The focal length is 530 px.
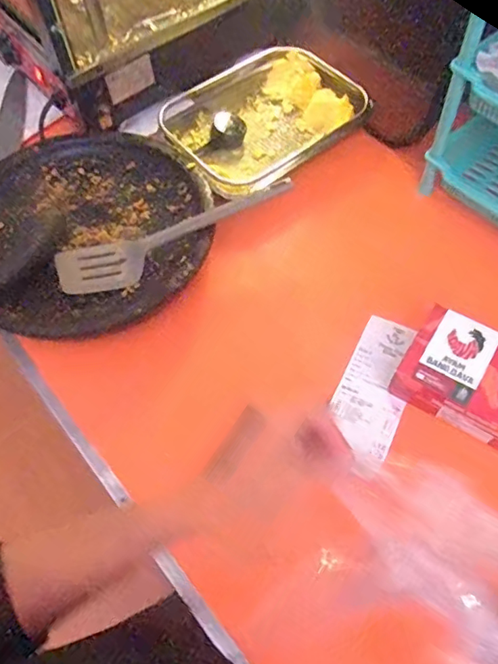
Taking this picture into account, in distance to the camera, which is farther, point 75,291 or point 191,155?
point 191,155

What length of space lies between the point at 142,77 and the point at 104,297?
0.389 metres

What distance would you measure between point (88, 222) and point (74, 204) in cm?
4.1

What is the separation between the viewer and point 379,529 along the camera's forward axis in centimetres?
35.6

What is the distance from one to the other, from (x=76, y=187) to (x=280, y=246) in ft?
1.012

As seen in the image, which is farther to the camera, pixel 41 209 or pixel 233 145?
pixel 233 145

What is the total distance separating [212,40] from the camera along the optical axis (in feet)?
2.827

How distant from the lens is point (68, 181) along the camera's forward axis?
0.774 metres

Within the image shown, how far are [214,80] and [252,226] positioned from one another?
11.62 inches

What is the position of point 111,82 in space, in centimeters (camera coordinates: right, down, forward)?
(-20.7, -37.7, 80.2)

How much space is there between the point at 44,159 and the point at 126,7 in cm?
27.8

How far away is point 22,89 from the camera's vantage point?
2.951ft

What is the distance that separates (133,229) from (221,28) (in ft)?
1.280

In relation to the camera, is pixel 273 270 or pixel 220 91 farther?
pixel 220 91

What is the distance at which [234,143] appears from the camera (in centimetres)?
85.4

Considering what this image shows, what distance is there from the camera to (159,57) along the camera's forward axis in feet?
2.714

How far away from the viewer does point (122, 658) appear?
0.355 m

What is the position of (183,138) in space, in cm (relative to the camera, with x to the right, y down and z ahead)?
(-10.4, -30.4, 83.7)

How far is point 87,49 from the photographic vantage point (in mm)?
746

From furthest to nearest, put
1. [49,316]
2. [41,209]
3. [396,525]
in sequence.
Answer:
[41,209], [49,316], [396,525]

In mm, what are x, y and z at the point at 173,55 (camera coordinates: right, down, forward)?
(-119, -436, 839)

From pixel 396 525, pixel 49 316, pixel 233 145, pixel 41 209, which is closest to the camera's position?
pixel 396 525

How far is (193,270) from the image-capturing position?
67.7cm
